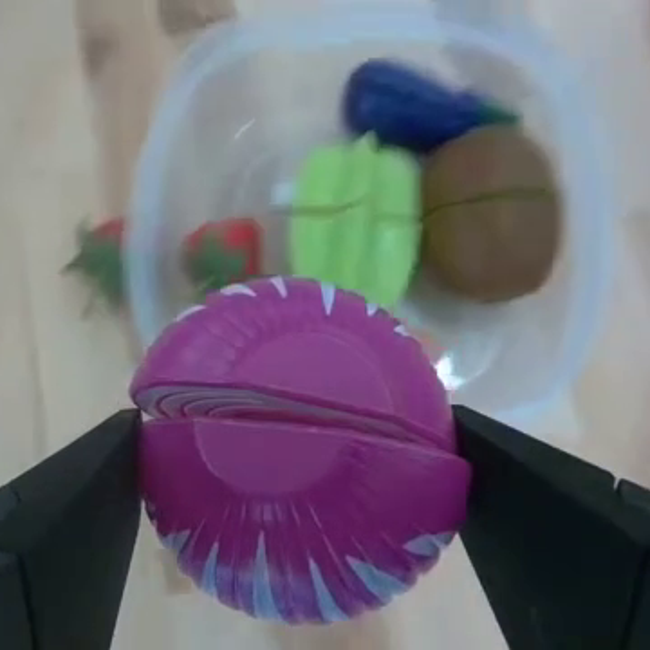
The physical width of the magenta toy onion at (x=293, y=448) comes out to 50 millimetres.
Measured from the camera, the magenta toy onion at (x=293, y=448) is 84 millimetres away.
